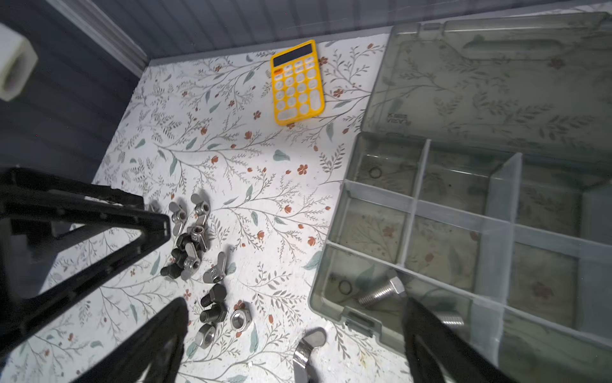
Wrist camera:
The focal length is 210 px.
- Does dragging the silver nut at (205,337) leftward take it away from the middle of the image?
= yes
- Suppose someone pokes the silver nut at (205,337) so it slides right in the picture; does it go away from the centre or toward the centre of the frame?
= toward the centre
- Do you disagree or agree: the gripper isn't to the right of the black screw at (215,314) in the wrist camera image.
= disagree
- If this photo were flipped upside down, would the yellow calculator appear above the silver nut at (205,337)?
= no
- Reading the picture downward from its upper edge, which comes last, the yellow calculator or the black screw at (215,314)?
= the black screw
